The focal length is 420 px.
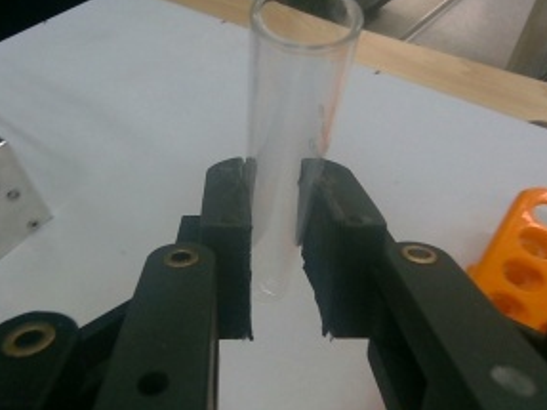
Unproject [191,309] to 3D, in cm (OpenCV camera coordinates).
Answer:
(-1.2, 1.5, 6.0)

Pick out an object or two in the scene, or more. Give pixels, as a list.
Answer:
- clear glass test tube [300, 113]

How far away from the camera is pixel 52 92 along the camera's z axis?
15.62 inches

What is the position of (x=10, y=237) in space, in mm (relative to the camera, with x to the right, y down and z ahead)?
(-180, 22, 270)

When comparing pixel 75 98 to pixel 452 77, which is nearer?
pixel 75 98

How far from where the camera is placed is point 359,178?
12.28 inches

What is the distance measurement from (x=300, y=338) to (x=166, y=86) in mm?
278

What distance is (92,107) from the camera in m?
0.379

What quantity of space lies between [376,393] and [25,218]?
24.6 centimetres

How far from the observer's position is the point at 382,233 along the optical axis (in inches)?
3.09

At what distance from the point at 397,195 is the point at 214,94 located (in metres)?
0.194

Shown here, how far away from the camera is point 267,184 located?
0.083m

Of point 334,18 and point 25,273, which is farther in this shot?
point 25,273

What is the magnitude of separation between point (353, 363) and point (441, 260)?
167 millimetres

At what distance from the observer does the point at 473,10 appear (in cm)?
194.3

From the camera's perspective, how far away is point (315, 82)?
0.064 m

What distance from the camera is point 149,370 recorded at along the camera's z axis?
1.94 inches

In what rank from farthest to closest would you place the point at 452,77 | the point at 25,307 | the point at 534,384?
the point at 452,77
the point at 25,307
the point at 534,384
